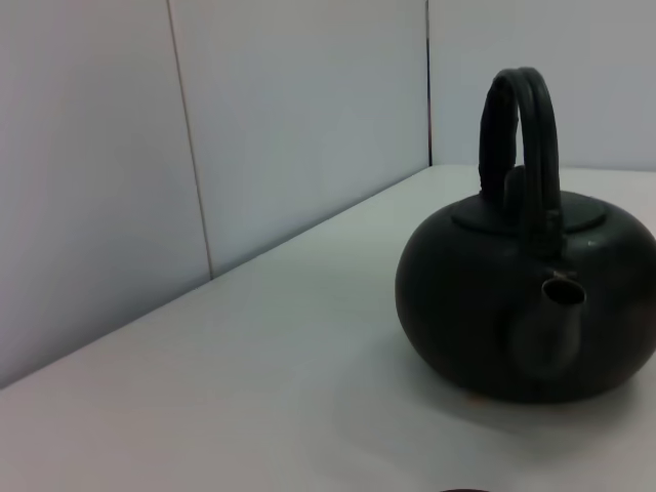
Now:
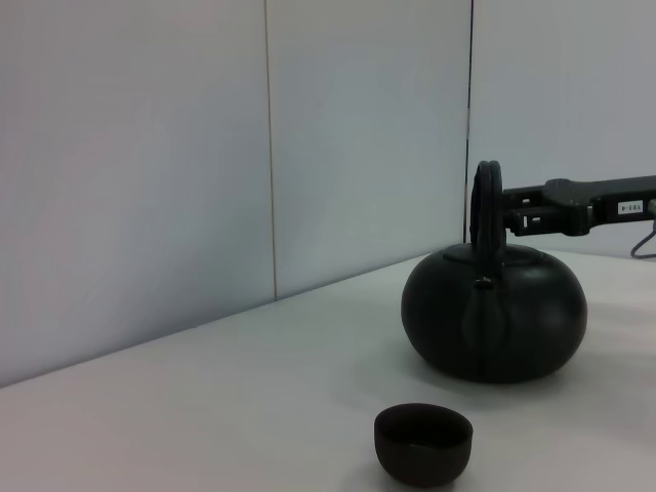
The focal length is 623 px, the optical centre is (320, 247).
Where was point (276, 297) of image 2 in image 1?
[212, 273]
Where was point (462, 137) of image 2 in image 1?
[421, 34]
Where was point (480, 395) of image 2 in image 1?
[532, 428]
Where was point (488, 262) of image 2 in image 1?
[537, 233]
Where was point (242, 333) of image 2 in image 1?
[169, 342]
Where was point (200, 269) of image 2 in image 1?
[98, 255]
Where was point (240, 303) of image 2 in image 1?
[164, 290]
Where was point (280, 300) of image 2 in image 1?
[218, 278]
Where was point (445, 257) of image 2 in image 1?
[456, 222]
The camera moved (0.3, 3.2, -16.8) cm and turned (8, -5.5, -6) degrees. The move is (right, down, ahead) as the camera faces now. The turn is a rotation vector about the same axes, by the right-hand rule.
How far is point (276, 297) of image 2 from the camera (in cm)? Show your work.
Same point in image 1: (212, 273)
Lens distortion: small
Without the rotation = (212, 273) rotated by (-8, 5.5, 6) degrees = (265, 352)
Parallax in y = 352 - 297 = 55 px
Pixels from centre = 352 - 247 = 105 px
Depth = (focal length · move down - pixels from centre · move ahead) / parallax = (623 · 3.2 - 105 · (-16.8)) / 55 = (1993.6 - (-1764)) / 55 = 3757.6 / 55 = 68.3 cm
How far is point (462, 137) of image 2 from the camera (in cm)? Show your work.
Same point in image 1: (421, 34)
Lens distortion: small
Without the rotation = (421, 34) rotated by (-8, 5.5, 6) degrees = (496, 138)
Parallax in x = 496 - 462 = 34 px
Pixels from centre = 496 - 320 = 176 px
Depth = (focal length · move right - pixels from centre · move ahead) / parallax = (623 · 0.3 - 176 · (-16.8)) / 34 = (186.9 - (-2956.8)) / 34 = 3143.7 / 34 = 92.5 cm
